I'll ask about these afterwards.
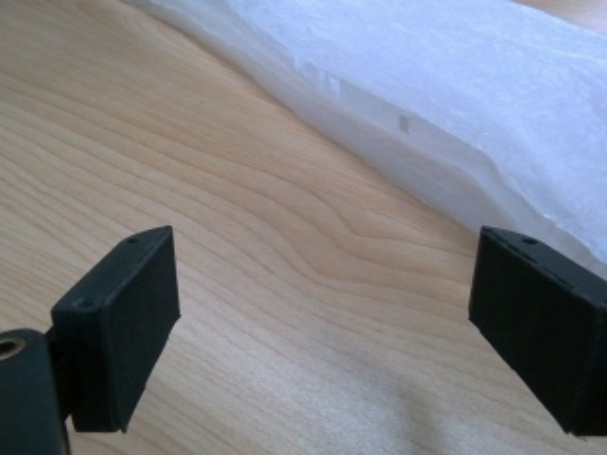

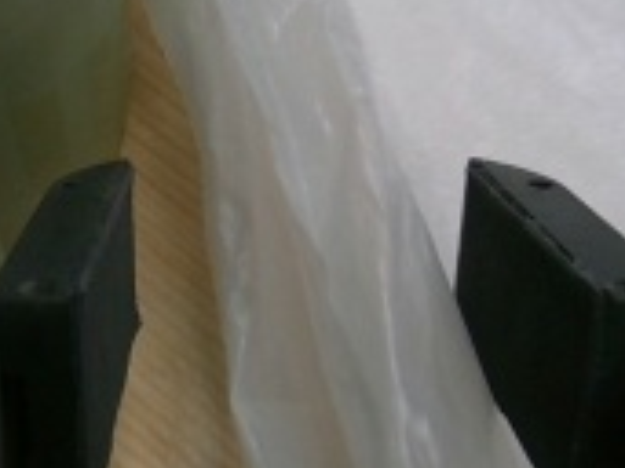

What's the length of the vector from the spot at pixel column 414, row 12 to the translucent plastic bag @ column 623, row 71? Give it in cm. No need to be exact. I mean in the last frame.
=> around 4 centimeters
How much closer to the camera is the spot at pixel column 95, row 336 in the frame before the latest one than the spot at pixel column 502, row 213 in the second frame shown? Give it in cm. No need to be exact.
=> 3 centimeters
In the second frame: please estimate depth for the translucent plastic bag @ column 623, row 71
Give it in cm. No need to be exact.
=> around 16 centimeters
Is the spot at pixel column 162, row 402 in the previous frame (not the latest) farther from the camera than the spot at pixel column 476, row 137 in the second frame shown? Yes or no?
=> no
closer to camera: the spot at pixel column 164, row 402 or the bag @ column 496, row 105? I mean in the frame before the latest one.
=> the spot at pixel column 164, row 402
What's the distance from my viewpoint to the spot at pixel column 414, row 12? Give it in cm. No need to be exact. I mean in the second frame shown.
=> around 17 centimeters
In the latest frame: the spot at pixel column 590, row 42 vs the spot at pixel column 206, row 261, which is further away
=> the spot at pixel column 590, row 42
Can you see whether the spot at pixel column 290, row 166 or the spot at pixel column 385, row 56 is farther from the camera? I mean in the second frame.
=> the spot at pixel column 385, row 56
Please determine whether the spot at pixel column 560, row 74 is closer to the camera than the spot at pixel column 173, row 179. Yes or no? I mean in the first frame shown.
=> no
